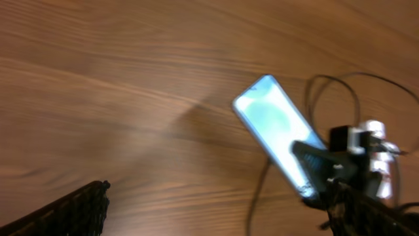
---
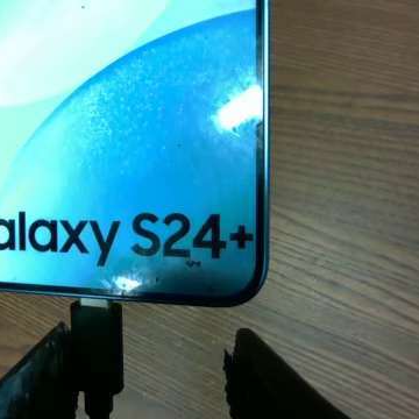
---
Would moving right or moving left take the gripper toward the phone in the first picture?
right
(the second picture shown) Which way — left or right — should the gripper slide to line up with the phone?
left
